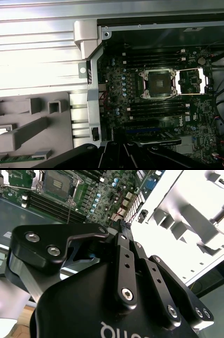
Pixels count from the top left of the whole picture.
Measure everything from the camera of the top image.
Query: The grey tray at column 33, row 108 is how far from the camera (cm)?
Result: 33.4cm.
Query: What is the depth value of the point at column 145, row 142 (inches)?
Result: 11.3in.
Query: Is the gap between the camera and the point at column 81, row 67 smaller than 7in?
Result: No.
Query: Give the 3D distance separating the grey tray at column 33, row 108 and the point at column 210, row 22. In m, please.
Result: 0.389m.
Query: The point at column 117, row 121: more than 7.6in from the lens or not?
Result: Yes.
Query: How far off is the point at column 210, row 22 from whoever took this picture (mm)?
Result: 214mm.
